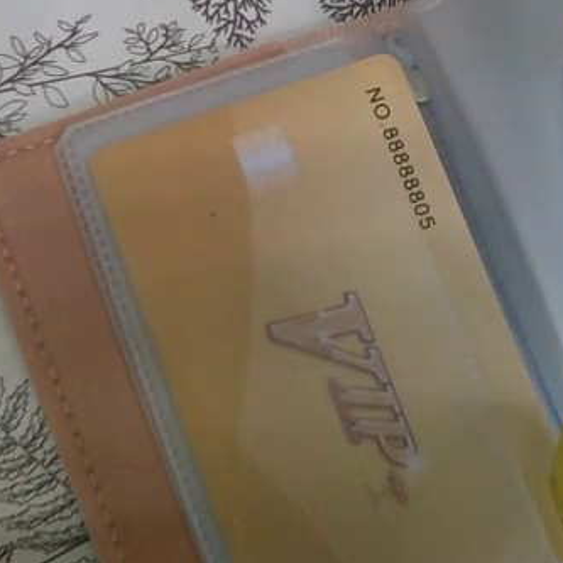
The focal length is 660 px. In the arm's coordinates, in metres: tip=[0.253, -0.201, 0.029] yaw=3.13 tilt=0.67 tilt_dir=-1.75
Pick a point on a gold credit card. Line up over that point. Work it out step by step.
Gold credit card: pixel (342, 369)
Where the gripper would land: (219, 452)
Error right in the picture ≈ 0.018 m
Error up in the picture ≈ 0.012 m
Picture right, in the arm's axes = (cos(yaw), sin(yaw)) = (cos(3.13), sin(3.13)) = (-1.000, 0.012)
Picture up, in the arm's axes = (-sin(yaw), cos(yaw)) = (-0.012, -1.000)
Move = error right × picture right + error up × picture up = 0.018 × (-1.000, 0.012) + 0.012 × (-0.012, -1.000) = (-0.018, -0.012) m
Goal = tip + move = (0.253, -0.201) + (-0.018, -0.012) = (0.235, -0.213) m
Distance to move = √((-0.018)² + (-0.012)²) = 0.022 m
Lined up already (within 0.02 m)? 0.022 ≥ 0.02, so no
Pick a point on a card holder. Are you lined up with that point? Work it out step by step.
Card holder: pixel (29, 335)
Where the gripper would land: (219, 452)
Error right in the picture ≈ -0.030 m
Error up in the picture ≈ 0.018 m
Picture right, in the arm's axes = (cos(yaw), sin(yaw)) = (cos(3.13), sin(3.13)) = (-1.000, 0.012)
Picture up, in the arm's axes = (-sin(yaw), cos(yaw)) = (-0.012, -1.000)
Move = error right × picture right + error up × picture up = -0.030 × (-1.000, 0.012) + 0.018 × (-0.012, -1.000) = (0.030, -0.018) m
Goal = tip + move = (0.253, -0.201) + (0.030, -0.018) = (0.283, -0.219) m
Distance to move = √(0.030² + (-0.018)²) = 0.035 m
Lined up (within 0.02 m)? 0.035 ≥ 0.02, so no
